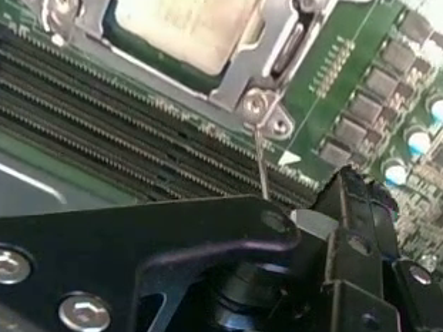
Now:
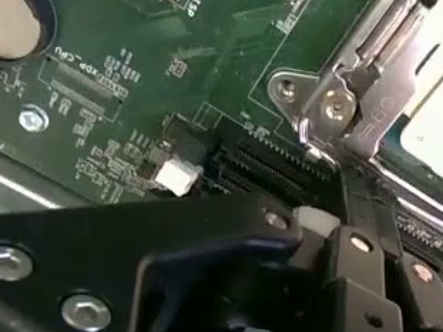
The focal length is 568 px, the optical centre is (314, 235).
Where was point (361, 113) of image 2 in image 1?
[81, 0]
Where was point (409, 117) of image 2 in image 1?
out of view
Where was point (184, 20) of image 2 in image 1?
out of view
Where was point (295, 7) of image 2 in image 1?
out of view
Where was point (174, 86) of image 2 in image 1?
out of view
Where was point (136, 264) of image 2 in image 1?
on the gripper
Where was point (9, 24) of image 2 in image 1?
out of view
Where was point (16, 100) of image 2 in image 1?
out of view
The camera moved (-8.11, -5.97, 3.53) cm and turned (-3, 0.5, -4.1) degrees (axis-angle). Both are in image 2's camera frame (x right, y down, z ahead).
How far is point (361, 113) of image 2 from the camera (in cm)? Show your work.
Same point in image 1: (81, 0)
Lens distortion: small
With the camera's turn undone = (81, 0) rotated by (3, -0.5, 4.1) degrees = (88, -53)
Disparity in x = 88 − 361 = -273 px
Pixels from centre = 88 − 314 = -226 px
Depth = (focal length × move right − pixels from centre × move ahead) ÷ disparity = (568 × (-8.11) − (-226) × 3.53) ÷ (-273) = (-4606.48 − (-797.78)) ÷ (-273) = -3808.7 ÷ (-273) = 14.0 cm
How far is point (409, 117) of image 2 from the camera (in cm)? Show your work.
Same point in image 1: out of view, so can't triangulate
Estimated depth ≈ 13.8 cm
